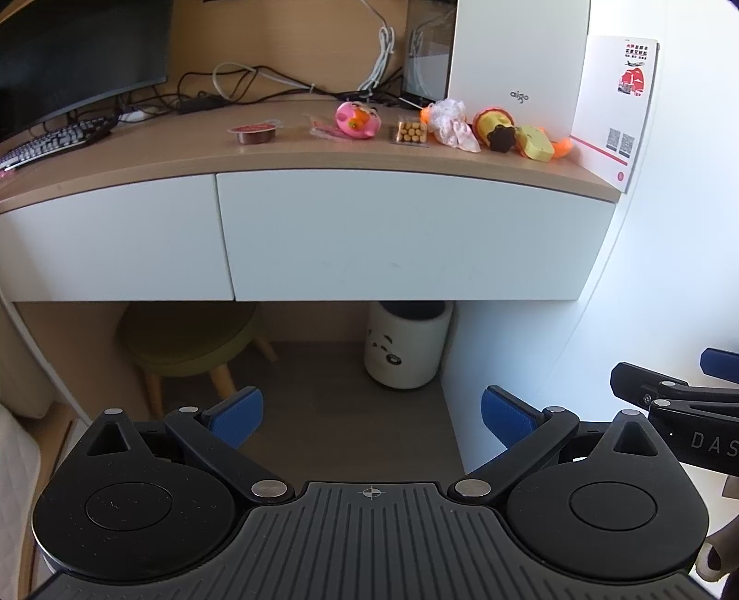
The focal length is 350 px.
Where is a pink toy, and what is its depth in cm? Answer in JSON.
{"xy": [358, 120], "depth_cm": 31.4}
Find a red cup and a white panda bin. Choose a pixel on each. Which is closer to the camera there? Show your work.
Red cup: pixel (252, 132), depth: about 30.3 cm
White panda bin: pixel (406, 343), depth: about 92.3 cm
Comparison: 30.3 < 92.3
Answer: red cup
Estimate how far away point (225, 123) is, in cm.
43.1
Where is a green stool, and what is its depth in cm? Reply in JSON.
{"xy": [189, 337], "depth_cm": 72.6}
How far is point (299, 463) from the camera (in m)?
0.839
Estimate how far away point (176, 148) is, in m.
0.314
